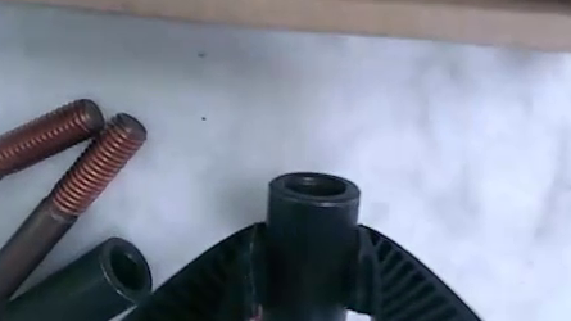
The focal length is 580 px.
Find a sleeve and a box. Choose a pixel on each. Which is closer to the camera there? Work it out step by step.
Sleeve: pixel (313, 295), depth ≈ 12.0 cm
Box: pixel (286, 8), depth ≈ 9.0 cm
Depths: 9.0 < 12.0
Closer: box
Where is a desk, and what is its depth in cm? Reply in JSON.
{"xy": [519, 173], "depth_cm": 13.7}
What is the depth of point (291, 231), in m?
0.12
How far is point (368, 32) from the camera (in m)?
0.09
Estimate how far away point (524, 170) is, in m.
0.14
